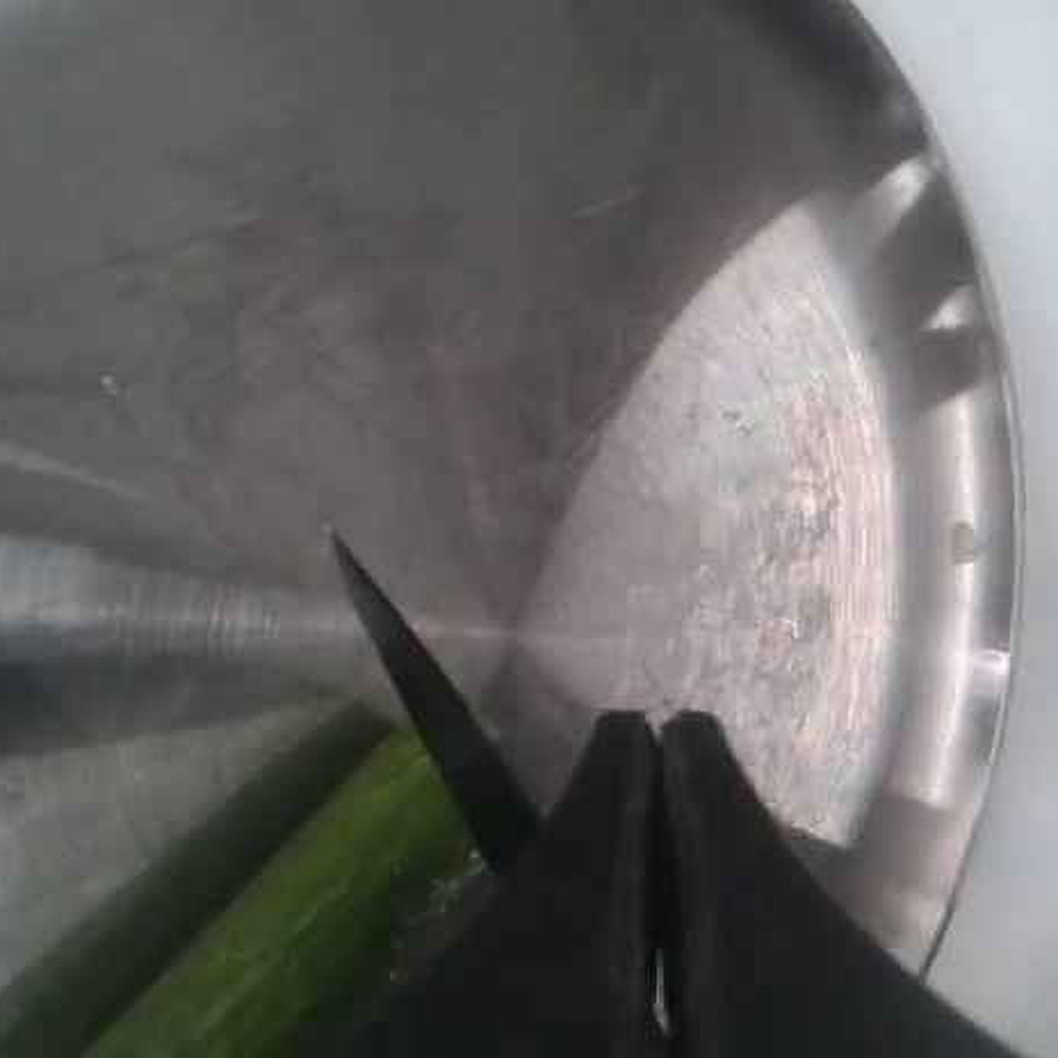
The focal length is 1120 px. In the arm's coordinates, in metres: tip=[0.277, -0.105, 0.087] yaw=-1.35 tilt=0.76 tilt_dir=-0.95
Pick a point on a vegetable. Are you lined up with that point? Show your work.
Vegetable: at (306, 915)
Where the gripper would land, going straight down: (351, 675)
Error right in the image ≈ -0.016 m
Error up in the image ≈ -0.027 m
Image right, in the arm's axes = (cos(yaw), sin(yaw)) = (cos(-1.35), sin(-1.35)) = (0.219, -0.976)
Image up, in the arm's axes = (-sin(yaw), cos(yaw)) = (0.976, 0.219)
Move = error right × image right + error up × image up = -0.016 × (0.219, -0.976) + (-0.027) × (0.976, 0.219) = (-0.030, 0.010) m
Target = tip + move = (0.277, -0.105) + (-0.030, 0.010) = (0.247, -0.095) m
Length of the move = √((-0.030)² + 0.010²) = 0.032 m
Lined up (within 0.02 m)? 0.032 ≥ 0.02, so no
